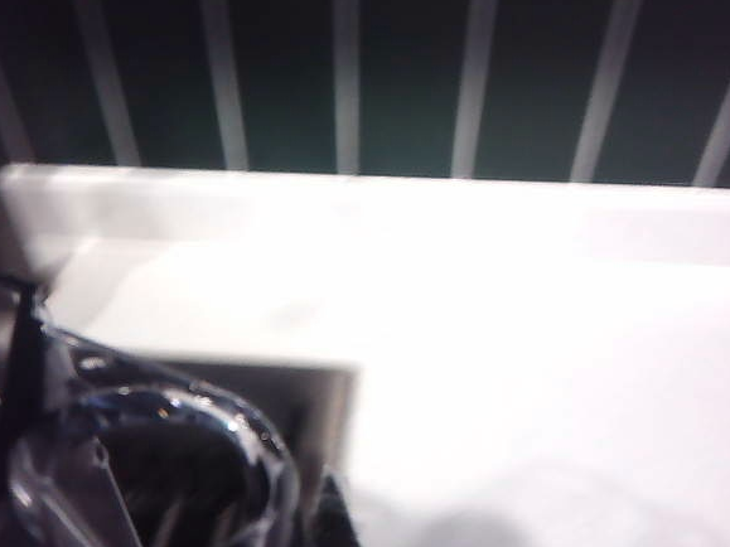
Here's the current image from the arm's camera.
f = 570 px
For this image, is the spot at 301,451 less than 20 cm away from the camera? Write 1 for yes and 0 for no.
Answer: 0
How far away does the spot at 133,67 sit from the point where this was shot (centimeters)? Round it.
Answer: Estimated at 36 cm.
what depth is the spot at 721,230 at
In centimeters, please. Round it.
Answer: I'd estimate 37 cm.
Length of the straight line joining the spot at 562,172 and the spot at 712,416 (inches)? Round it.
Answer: Roughly 7 in in a straight line.
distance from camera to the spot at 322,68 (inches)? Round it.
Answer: About 14 in.
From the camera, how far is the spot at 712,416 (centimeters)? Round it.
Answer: I'd estimate 30 cm.
